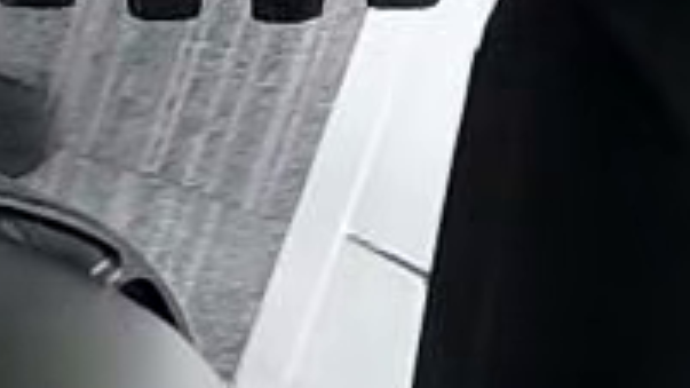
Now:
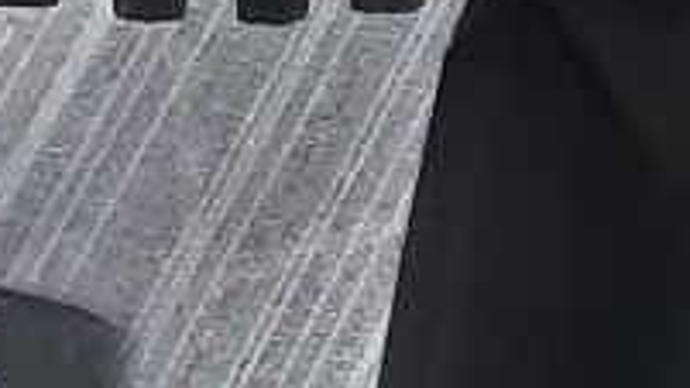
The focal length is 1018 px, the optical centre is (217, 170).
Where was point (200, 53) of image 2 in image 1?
out of view
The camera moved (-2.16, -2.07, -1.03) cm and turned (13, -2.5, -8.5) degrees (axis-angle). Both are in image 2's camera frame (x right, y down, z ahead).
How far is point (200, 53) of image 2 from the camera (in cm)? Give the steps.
Match in image 1: out of view, so can't triangulate
Depth ≈ 61.3 cm
